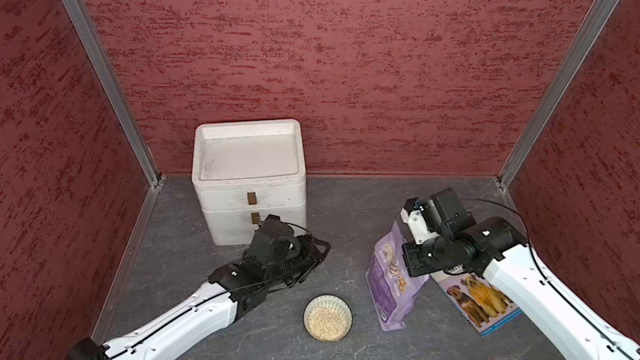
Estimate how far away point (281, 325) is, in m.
0.911
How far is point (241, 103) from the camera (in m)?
1.049
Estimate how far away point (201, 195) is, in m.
0.901
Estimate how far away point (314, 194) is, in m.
1.187
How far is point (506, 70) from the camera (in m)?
0.974
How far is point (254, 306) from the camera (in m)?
0.604
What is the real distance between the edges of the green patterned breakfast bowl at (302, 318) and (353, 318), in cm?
12.1
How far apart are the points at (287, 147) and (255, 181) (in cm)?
15.0
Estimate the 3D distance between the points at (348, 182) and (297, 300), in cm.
45.1
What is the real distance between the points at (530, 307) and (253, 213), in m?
0.657
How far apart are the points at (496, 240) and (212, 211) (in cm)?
66.7
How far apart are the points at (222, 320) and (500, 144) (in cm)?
102.8
